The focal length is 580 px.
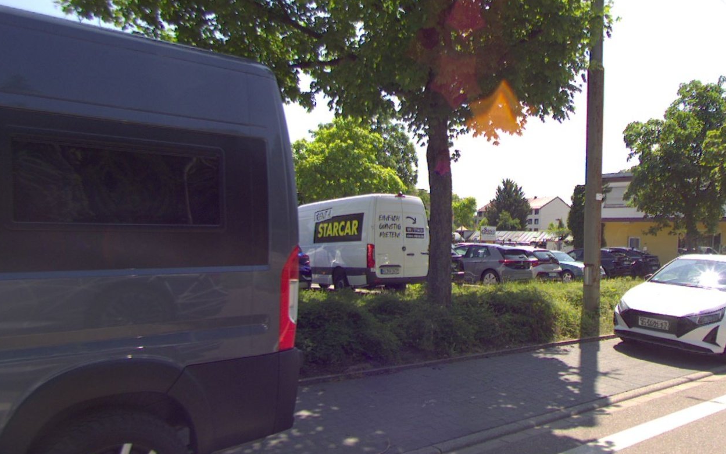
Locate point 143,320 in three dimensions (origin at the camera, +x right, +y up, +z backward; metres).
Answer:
(-1.04, -0.43, -2.87)

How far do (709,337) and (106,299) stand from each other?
760cm

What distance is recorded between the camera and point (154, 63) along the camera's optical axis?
3.00 metres

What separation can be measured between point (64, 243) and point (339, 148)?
32.7 m

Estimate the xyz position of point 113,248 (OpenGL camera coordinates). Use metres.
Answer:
(-1.14, -0.10, -2.79)

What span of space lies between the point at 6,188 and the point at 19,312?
502 millimetres

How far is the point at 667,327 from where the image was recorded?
7.74 m

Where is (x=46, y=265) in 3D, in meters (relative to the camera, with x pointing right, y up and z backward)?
(-1.36, -0.17, -2.67)

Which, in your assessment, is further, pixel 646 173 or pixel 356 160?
pixel 356 160

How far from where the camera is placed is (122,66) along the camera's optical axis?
2.90 meters

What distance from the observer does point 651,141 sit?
28687 mm

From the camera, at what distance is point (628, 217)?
42012 mm

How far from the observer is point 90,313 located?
8.92 ft

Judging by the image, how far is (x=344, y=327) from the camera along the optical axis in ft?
22.5

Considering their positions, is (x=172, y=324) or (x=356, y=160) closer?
(x=172, y=324)

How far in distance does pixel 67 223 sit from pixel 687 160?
2688 centimetres

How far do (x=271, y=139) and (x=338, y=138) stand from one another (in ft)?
110

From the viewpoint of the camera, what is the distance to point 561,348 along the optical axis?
8022mm

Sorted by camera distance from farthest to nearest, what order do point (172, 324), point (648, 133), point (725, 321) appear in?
point (648, 133) → point (725, 321) → point (172, 324)

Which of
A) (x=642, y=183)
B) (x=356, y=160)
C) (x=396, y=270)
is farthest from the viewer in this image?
(x=356, y=160)

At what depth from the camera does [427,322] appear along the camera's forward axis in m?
7.59

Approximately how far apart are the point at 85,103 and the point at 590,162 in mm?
9692

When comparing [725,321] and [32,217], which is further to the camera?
[725,321]
